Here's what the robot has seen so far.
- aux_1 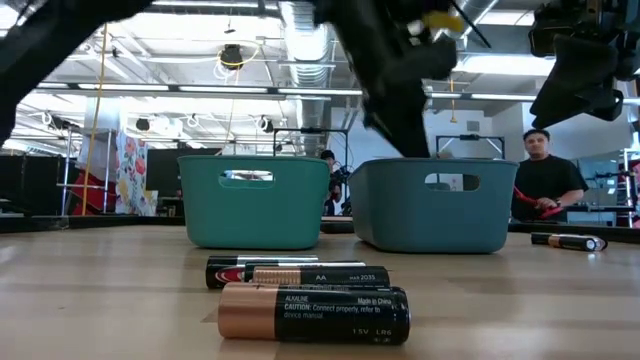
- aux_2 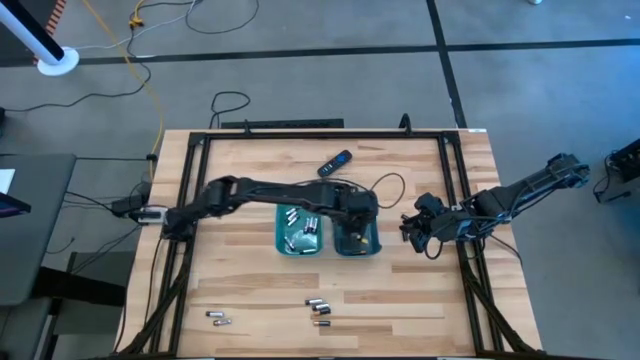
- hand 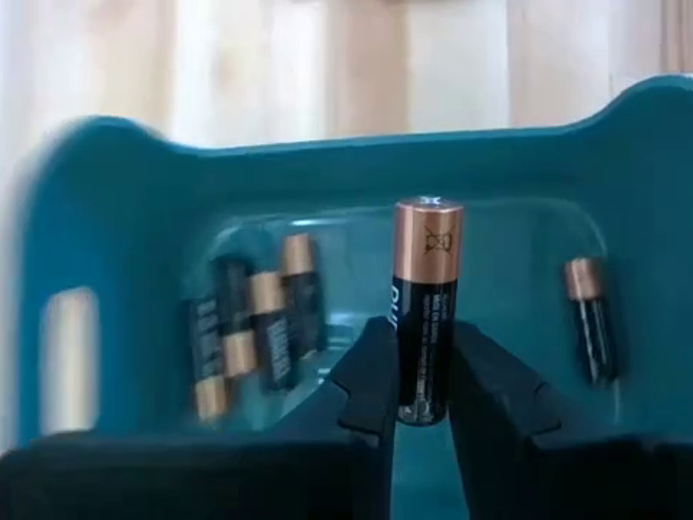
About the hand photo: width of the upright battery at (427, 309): 1.3cm
